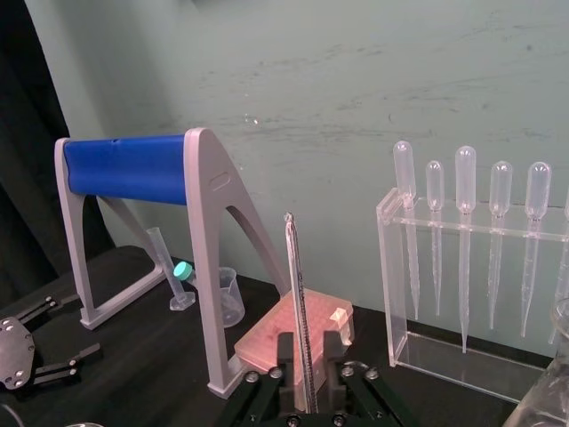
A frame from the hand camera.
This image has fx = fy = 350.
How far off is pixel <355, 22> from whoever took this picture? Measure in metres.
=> The camera sees pixel <355, 22> at a depth of 0.552 metres.
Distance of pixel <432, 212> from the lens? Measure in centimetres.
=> The camera sees pixel <432, 212> at a depth of 29.3 centimetres.
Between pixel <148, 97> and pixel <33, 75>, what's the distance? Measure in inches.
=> The direct distance between pixel <148, 97> and pixel <33, 75> works out to 12.9 inches.
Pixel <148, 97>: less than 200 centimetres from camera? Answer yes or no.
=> yes
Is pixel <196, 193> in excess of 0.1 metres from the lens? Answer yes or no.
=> yes
